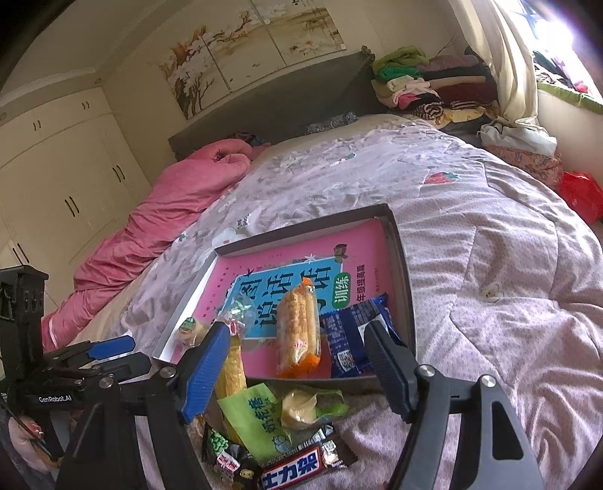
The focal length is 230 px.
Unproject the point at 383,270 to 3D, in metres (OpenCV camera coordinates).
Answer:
(0.091, 0.007, 0.239)

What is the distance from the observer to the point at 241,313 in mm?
244

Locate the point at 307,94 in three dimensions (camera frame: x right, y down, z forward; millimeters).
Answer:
(77, -1461, 1603)

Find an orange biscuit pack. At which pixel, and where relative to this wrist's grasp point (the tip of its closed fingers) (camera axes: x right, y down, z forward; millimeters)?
(297,336), offset (-2, 23, 56)

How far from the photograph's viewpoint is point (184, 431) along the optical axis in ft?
0.16

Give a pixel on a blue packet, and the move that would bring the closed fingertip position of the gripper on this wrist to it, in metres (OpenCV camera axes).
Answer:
(354, 339), offset (0.042, 0.022, 0.039)

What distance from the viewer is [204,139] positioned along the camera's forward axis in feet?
6.48

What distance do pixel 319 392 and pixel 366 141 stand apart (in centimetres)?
83.3

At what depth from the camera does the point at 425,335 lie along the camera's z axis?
0.17 metres

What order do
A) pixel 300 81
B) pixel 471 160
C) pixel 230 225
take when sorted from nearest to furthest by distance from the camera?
pixel 471 160, pixel 230 225, pixel 300 81

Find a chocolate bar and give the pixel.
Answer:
(301,467)

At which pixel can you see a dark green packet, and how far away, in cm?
(222,449), 13.8 cm

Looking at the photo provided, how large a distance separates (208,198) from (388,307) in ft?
2.76

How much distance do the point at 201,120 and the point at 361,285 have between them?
246.1 centimetres

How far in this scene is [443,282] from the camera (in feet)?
0.66

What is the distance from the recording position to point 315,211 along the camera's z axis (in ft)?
1.46

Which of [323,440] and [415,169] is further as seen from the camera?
[415,169]

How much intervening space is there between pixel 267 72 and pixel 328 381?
2.43 metres

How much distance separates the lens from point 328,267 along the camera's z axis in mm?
284

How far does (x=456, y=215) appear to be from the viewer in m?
0.24

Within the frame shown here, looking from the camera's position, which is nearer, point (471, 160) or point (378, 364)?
point (378, 364)
